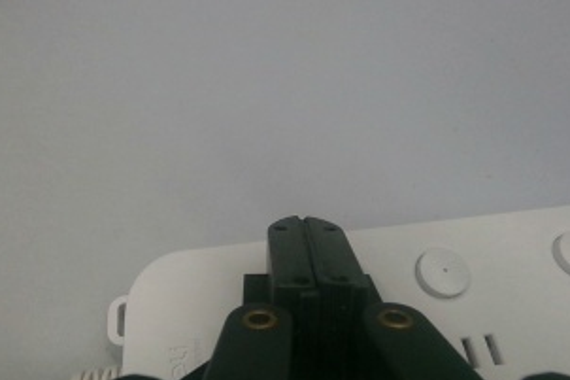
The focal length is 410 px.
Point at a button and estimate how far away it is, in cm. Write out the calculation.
Location: (440, 269)
Opposite edges: (416, 273), (469, 273)
Apparent size = 469 - 416 = 53 px
True size ≈ 1.5 cm
Depth = focal length × true size / apparent size = 410 × 1.5 / 53 = 11.6 cm
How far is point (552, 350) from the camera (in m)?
0.105
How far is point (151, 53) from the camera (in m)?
0.200
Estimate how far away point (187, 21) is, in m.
0.212
